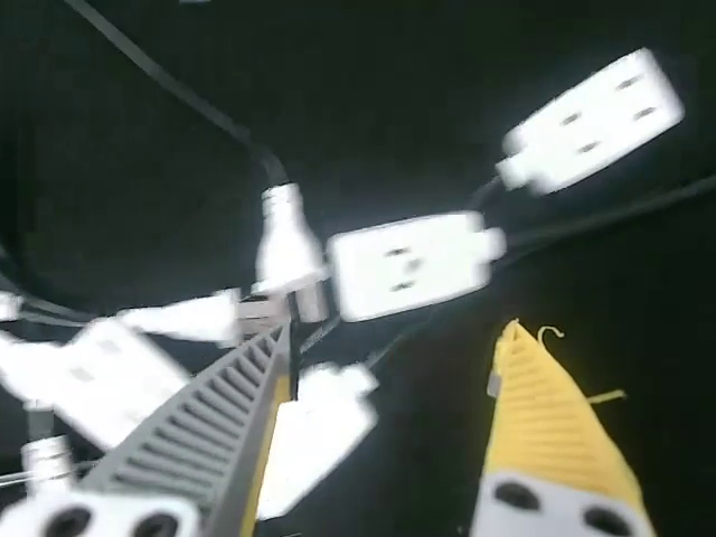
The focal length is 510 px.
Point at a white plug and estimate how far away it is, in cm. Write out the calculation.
Position in the image: (624, 105)
Edges: (502, 179), (667, 79)
Apparent size = sqrt((667 - 502)**2 + (179 - 79)**2) = 193 px
True size ~ 7.5 cm
Depth = focal length * true size / apparent size = 510 * 7.5 / 193 = 19.8 cm
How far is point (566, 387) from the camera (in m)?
0.10
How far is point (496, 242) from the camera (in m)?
0.19
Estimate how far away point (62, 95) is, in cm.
19.4
